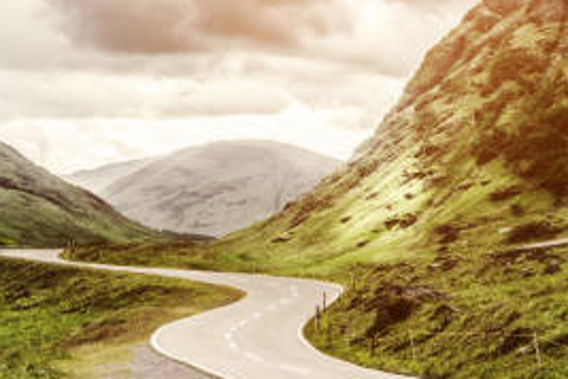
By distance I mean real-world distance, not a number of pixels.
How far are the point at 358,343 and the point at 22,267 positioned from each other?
4786cm

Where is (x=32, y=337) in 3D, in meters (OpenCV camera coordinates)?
(-15.39, 9.36, 46.06)

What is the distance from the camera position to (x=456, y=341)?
1233 inches

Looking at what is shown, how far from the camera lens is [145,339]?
4065cm

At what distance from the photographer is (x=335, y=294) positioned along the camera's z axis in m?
65.0

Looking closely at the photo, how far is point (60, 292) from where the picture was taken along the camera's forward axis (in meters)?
63.2

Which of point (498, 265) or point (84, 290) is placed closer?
point (498, 265)

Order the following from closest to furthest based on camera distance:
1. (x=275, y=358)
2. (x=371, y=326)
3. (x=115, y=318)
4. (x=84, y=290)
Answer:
(x=275, y=358) < (x=371, y=326) < (x=115, y=318) < (x=84, y=290)

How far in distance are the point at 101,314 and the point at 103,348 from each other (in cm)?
1515

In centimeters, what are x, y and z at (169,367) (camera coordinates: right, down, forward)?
(-470, 762, 3017)

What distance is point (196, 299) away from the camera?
58349mm

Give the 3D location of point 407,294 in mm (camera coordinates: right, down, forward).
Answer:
(7666, 6511, 40697)

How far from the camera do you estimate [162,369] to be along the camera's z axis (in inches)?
1166

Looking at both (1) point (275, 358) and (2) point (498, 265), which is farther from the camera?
(2) point (498, 265)

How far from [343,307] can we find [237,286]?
77.0 feet

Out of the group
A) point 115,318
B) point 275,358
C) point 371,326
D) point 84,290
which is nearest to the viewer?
point 275,358

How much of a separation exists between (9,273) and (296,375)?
2074 inches

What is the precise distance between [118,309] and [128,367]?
25.4 metres

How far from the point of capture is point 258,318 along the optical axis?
161 ft

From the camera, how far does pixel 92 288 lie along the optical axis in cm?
6198

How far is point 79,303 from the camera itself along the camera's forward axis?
5844 centimetres

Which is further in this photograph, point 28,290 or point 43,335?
point 28,290

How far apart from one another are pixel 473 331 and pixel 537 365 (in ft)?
22.1
